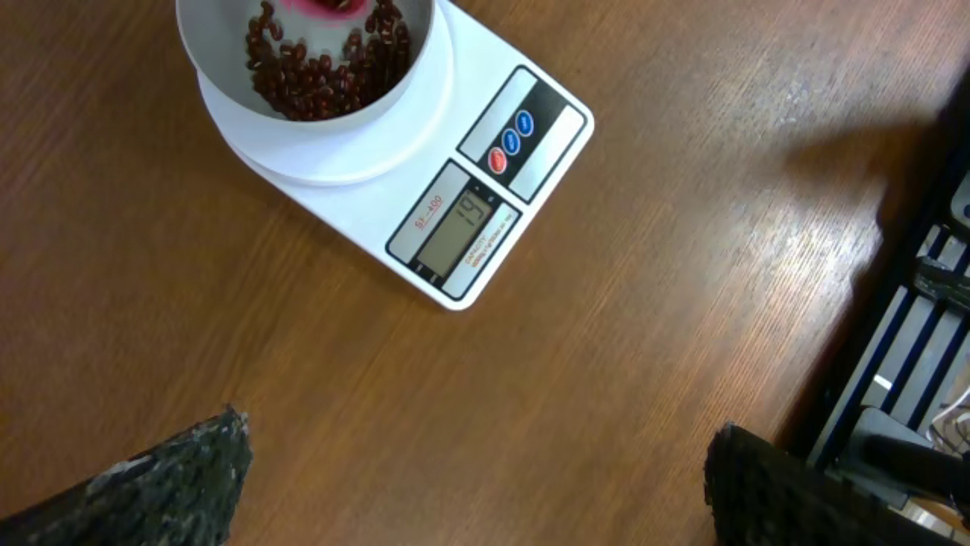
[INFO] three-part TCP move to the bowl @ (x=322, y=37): left 3.6 inches / up 2.8 inches / forward 9.1 inches
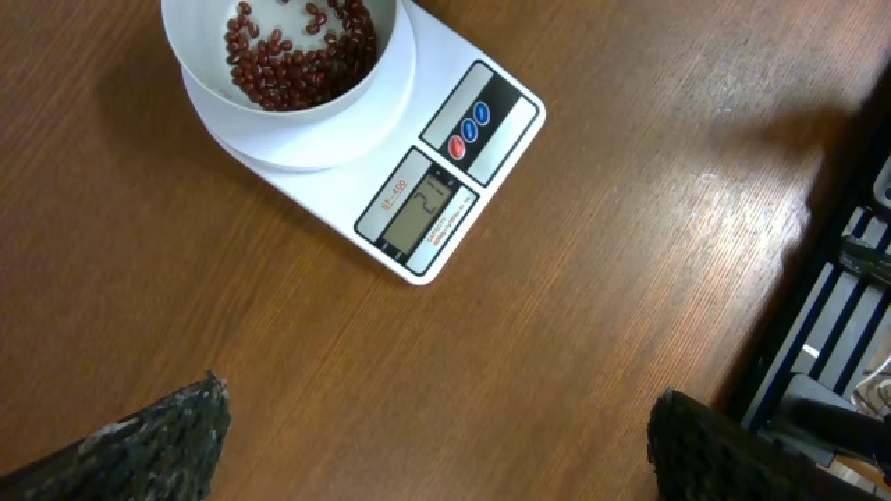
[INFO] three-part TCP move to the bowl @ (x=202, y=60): left 5.2 inches / up 2.3 inches / forward 7.7 inches
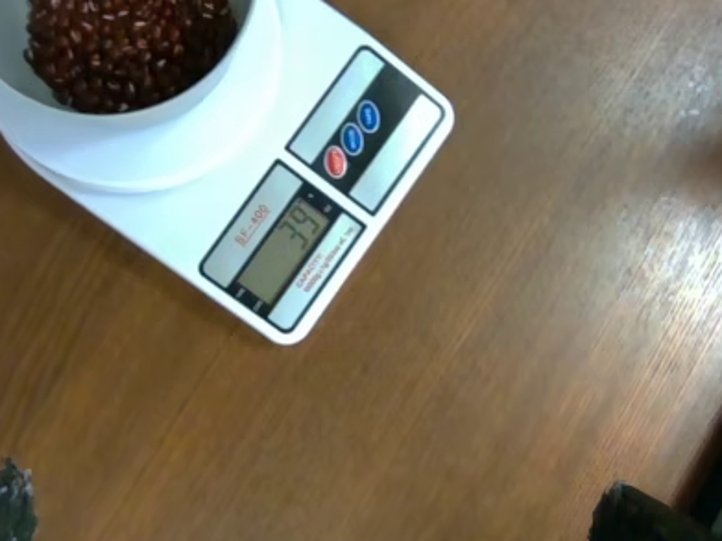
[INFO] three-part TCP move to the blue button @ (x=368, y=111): right 0.9 inches / up 0.9 inches / forward 9.6 inches
